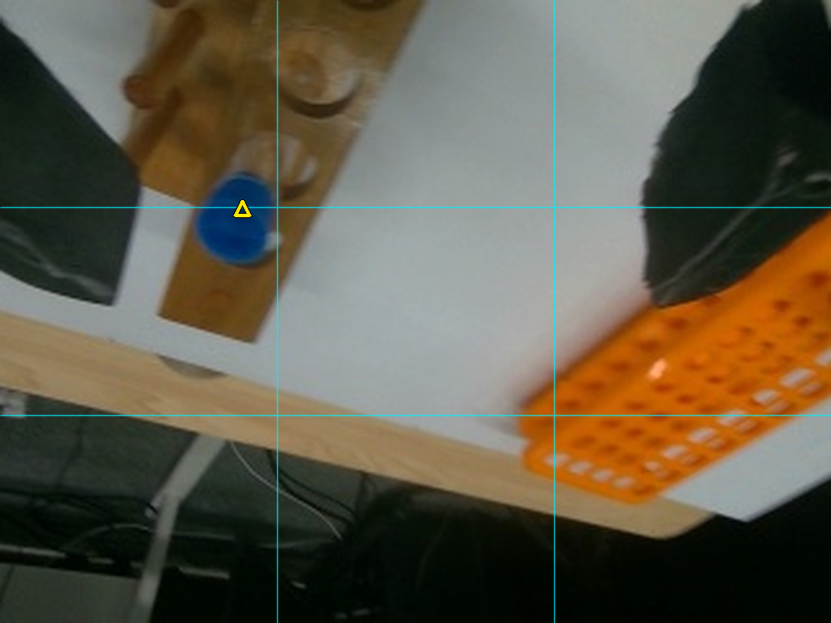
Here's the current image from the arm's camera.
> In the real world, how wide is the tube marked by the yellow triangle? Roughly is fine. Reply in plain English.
Just about 13mm.
